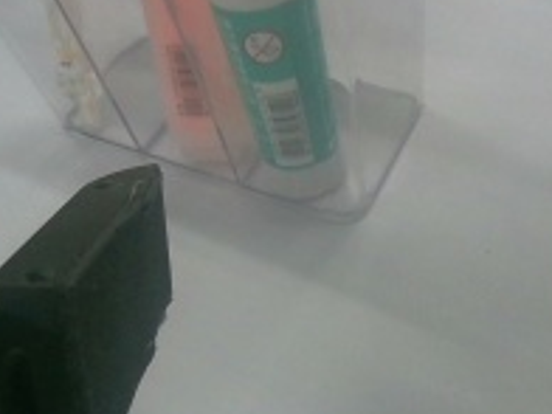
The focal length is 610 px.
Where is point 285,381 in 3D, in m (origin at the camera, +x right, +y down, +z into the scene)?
(0.003, 0.046, 0.163)

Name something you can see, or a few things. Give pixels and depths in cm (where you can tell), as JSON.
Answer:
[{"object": "thin clear-barrelled pen", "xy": [63, 9]}, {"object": "green label", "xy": [277, 52], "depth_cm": 14.2}]

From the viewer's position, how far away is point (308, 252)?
186mm

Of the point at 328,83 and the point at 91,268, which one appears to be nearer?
the point at 91,268

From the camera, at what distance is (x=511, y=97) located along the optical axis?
209 millimetres

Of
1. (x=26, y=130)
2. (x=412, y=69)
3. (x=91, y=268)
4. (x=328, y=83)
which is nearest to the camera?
(x=91, y=268)

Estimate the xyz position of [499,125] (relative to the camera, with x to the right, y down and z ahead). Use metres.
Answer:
(0.076, -0.028, 0.202)

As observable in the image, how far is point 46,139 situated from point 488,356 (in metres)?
0.177

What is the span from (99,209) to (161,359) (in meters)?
0.096

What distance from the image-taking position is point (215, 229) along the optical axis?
0.198 meters

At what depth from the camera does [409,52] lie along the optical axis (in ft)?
0.592

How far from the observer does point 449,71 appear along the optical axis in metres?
0.222

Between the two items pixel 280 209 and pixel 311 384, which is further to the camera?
pixel 280 209

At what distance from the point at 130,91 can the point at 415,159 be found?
93 millimetres

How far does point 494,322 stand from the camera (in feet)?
0.530

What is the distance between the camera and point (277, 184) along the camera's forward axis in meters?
0.193

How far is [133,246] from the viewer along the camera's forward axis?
0.088m

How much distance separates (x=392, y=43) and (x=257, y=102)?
0.041 m
